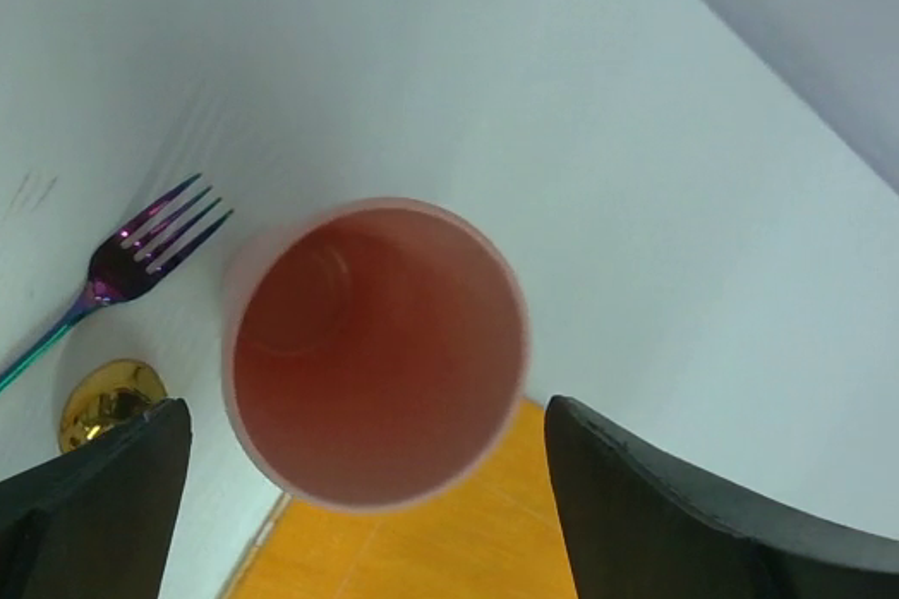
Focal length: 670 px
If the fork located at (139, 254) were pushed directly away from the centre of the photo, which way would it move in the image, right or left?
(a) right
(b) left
b
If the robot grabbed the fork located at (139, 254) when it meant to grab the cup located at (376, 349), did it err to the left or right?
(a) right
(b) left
b
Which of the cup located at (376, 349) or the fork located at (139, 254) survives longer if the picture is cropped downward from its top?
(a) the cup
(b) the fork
a
